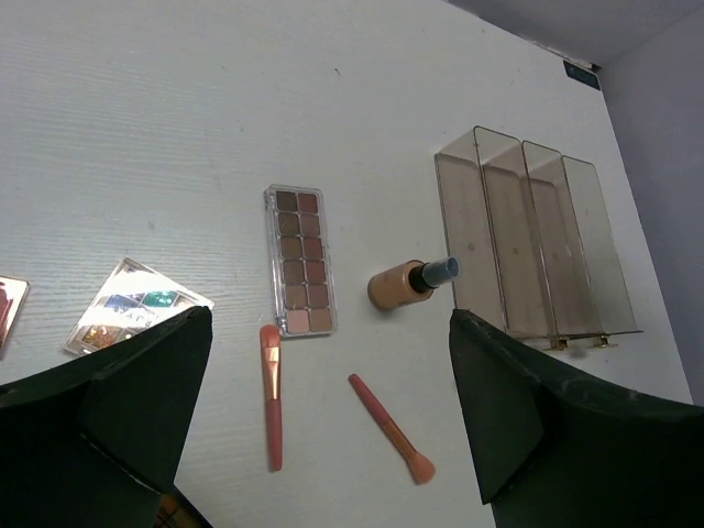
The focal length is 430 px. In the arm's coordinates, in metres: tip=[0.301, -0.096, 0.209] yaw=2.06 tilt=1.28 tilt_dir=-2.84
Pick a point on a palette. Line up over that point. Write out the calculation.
Palette: at (304, 299)
Where the gripper would land: (192, 370)
Error right in the image ≈ 0.083 m
Error up in the image ≈ 0.064 m
Image right, in the arm's axes = (cos(yaw), sin(yaw)) = (cos(2.06), sin(2.06)) = (-0.470, 0.883)
Image up, in the arm's axes = (-sin(yaw), cos(yaw)) = (-0.883, -0.470)
Move = error right · image right + error up · image up = 0.083 · (-0.470, 0.883) + 0.064 · (-0.883, -0.470) = (-0.096, 0.043) m
Goal = tip + move = (0.301, -0.096) + (-0.096, 0.043) = (0.205, -0.053) m
Distance to move = √((-0.096)² + 0.043²) = 0.105 m
Already lined up (within 0.02 m)? 0.105 ≥ 0.02, so no
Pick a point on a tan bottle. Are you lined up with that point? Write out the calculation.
Tan bottle: at (409, 283)
Where the gripper would land: (192, 370)
Error right in the image ≈ 0.152 m
Error up in the image ≈ 0.075 m
Image right, in the arm's axes = (cos(yaw), sin(yaw)) = (cos(2.06), sin(2.06)) = (-0.470, 0.883)
Image up, in the arm's axes = (-sin(yaw), cos(yaw)) = (-0.883, -0.470)
Move = error right · image right + error up · image up = 0.152 · (-0.470, 0.883) + 0.075 · (-0.883, -0.470) = (-0.138, 0.099) m
Goal = tip + move = (0.301, -0.096) + (-0.138, 0.099) = (0.163, 0.003) m
Distance to move = √((-0.138)² + 0.099²) = 0.170 m
Lined up (within 0.02 m)? 0.170 ≥ 0.02, so no
